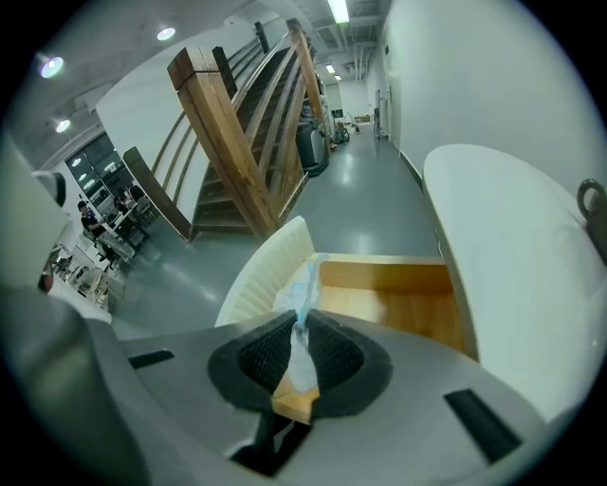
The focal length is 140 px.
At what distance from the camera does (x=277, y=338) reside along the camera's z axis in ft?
0.258

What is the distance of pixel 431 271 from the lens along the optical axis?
0.173 meters

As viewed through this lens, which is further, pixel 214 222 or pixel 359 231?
pixel 214 222

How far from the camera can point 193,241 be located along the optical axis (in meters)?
1.591

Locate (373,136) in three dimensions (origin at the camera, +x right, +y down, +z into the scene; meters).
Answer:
(1.681, -2.494, 2.755)

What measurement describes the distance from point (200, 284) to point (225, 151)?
113.2 cm

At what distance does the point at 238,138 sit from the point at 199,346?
0.787 meters

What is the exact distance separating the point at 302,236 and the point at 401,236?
3.337 ft

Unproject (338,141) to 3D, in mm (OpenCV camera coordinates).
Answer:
(769, -2140, 2684)

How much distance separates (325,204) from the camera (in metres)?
1.375

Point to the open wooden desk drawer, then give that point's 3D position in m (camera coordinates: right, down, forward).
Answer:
(399, 312), at (0.179, 0.132, 0.218)

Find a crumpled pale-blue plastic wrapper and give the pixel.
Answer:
[302,284]

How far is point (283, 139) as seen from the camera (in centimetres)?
119.4

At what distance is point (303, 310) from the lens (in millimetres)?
101

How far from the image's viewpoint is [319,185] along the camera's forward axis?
1662mm

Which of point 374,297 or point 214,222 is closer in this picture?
point 374,297

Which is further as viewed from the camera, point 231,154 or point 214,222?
point 214,222

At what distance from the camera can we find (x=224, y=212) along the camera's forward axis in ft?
4.945

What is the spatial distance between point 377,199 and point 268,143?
1.063 metres
